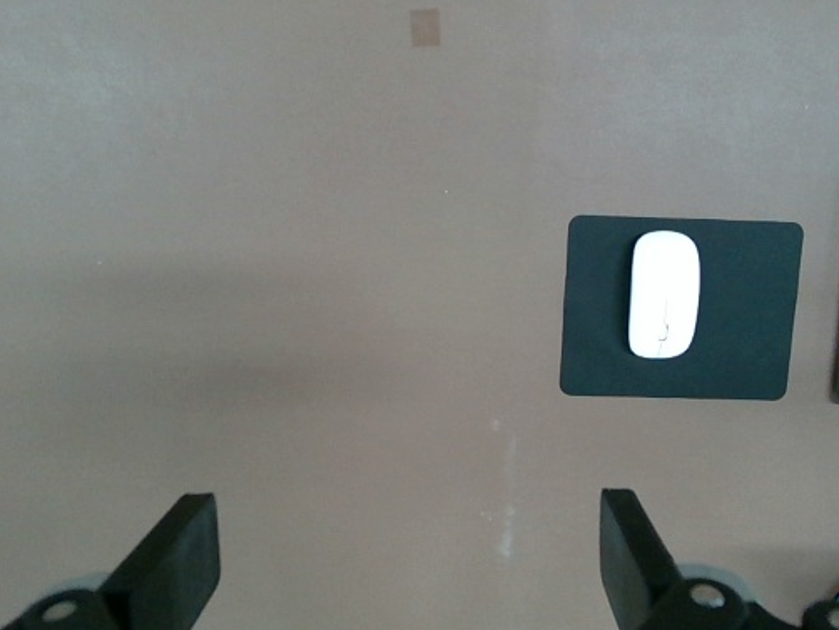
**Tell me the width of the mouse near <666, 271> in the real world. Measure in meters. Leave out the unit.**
0.060

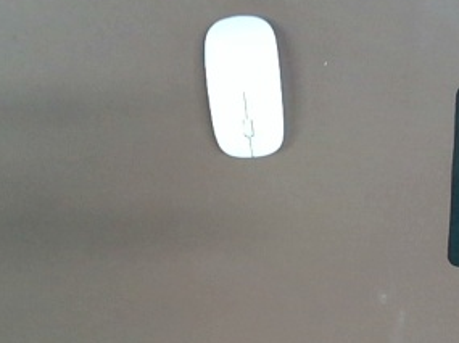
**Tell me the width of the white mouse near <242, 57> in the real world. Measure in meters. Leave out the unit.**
0.057

